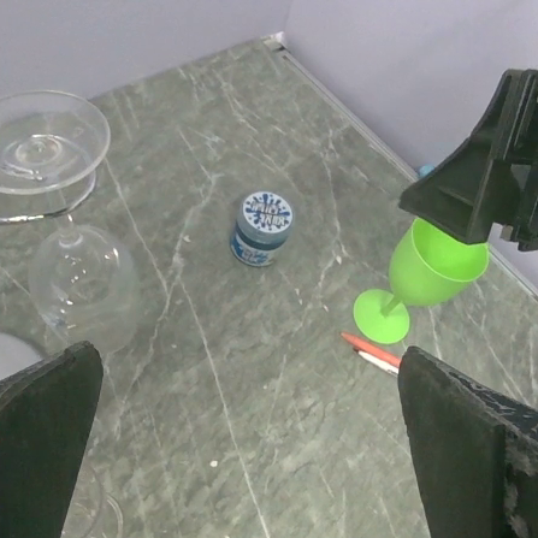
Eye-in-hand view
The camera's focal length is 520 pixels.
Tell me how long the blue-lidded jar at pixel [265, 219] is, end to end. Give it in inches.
Around 3.5 in long.
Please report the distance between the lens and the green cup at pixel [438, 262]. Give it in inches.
19.4 in.
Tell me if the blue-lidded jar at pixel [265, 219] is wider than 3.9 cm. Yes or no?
Yes.
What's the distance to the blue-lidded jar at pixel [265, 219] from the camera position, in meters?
Looks like 0.586 m.
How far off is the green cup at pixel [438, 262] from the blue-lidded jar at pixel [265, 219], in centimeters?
They're about 19.7 cm apart.
